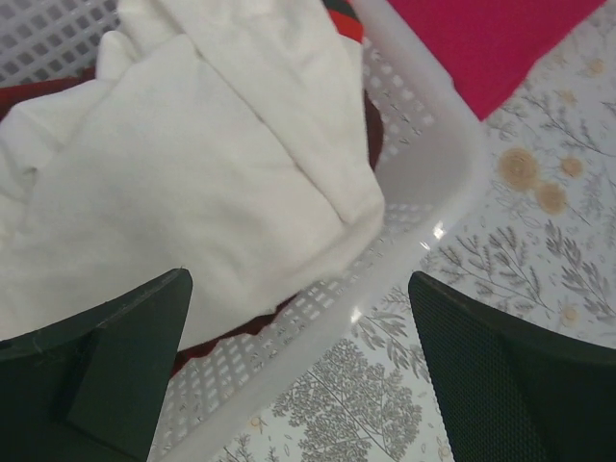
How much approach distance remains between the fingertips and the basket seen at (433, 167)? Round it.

Still 0.11 m.

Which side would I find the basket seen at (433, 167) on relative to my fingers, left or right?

Looks like right.

